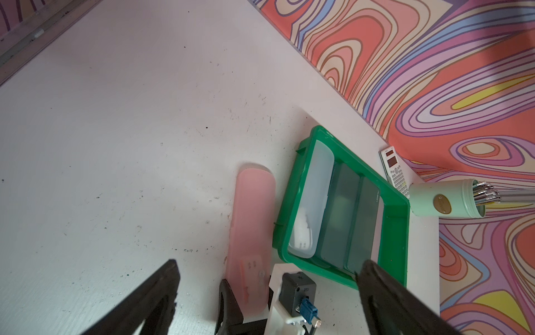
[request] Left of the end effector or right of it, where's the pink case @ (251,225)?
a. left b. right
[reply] a. left
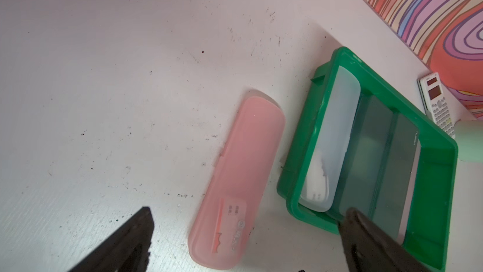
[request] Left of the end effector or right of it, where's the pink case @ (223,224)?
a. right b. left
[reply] b. left
